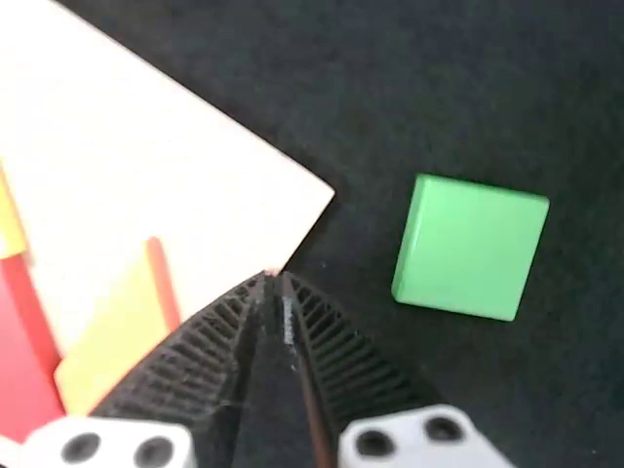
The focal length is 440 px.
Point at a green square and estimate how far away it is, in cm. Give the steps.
Pixel: (470, 247)
Opposite edges: (403, 236), (531, 261)
Size in the image = sqrt((531 - 403)**2 + (261 - 236)**2) = 130 px
Physical size ~ 3.7 cm
Depth = focal length * physical size / size in the image = 440 * 3.7 / 130 = 12.5 cm
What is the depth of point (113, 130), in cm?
12.0
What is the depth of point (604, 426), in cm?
14.9
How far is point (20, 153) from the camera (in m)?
0.121
